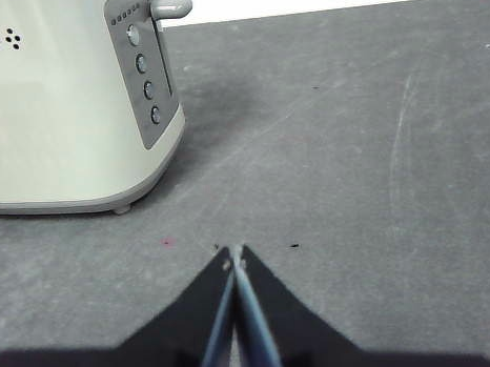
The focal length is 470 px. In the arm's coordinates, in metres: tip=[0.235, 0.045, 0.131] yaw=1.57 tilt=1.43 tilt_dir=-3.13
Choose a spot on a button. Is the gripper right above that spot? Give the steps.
Button: pixel (133, 32)
Where the gripper would land: below the image
Error right in the image: about -0.071 m
Error up in the image: about 0.244 m
Image right, in the arm's axes = (cos(yaw), sin(yaw)) = (cos(1.57), sin(1.57)) = (0.001, 1.000)
Image up, in the arm's axes = (-sin(yaw), cos(yaw)) = (-1.000, 0.001)
Move = error right * image right + error up * image up = -0.071 * (0.001, 1.000) + 0.244 * (-1.000, 0.001) = (-0.244, -0.071) m
New position = tip + move = (0.235, 0.045) + (-0.244, -0.071) = (-0.009, -0.026) m
Distance to move = sqrt((-0.244)^2 + (-0.071)^2) = 0.254 m
Lined up (within 0.02 m)? 0.254 >= 0.02, so no
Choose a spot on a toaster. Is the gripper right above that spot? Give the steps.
Toaster: pixel (36, 105)
Where the gripper would land: below the image
Error right in the image: about -0.132 m
Error up in the image: about 0.198 m
Image right, in the arm's axes = (cos(yaw), sin(yaw)) = (cos(1.57), sin(1.57)) = (0.001, 1.000)
Image up, in the arm's axes = (-sin(yaw), cos(yaw)) = (-1.000, 0.001)
Move = error right * image right + error up * image up = -0.132 * (0.001, 1.000) + 0.198 * (-1.000, 0.001) = (-0.198, -0.132) m
New position = tip + move = (0.235, 0.045) + (-0.198, -0.132) = (0.037, -0.087) m
Distance to move = sqrt((-0.198)^2 + (-0.132)^2) = 0.238 m
Lined up (within 0.02 m)? 0.238 >= 0.02, so no
